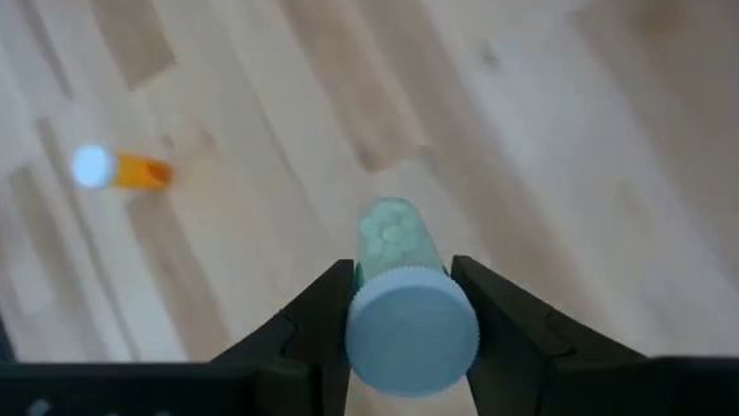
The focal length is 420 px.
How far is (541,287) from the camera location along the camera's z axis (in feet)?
0.820

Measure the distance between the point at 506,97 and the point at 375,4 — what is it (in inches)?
4.15

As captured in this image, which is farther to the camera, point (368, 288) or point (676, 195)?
point (676, 195)

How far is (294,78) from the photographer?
0.284 m

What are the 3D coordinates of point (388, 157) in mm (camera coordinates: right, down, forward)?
(12, -33, 270)

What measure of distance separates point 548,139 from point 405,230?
18.3cm

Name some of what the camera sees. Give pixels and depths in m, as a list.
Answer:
- pale green medicine bottle (392, 248): 0.095 m

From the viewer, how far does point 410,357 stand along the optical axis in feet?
0.260

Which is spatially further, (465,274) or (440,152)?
(440,152)

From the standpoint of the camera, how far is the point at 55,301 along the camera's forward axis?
0.323 metres

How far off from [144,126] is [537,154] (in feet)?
0.911

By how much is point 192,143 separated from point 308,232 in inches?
4.34

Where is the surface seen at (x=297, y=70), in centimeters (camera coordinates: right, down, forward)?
(-5.0, -9.4, 28.4)

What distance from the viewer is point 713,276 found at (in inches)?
9.11

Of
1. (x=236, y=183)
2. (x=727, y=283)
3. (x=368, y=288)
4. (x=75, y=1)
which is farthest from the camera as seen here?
(x=75, y=1)

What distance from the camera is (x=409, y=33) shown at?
0.268m

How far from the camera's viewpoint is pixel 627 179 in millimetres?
241

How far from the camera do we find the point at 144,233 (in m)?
0.307
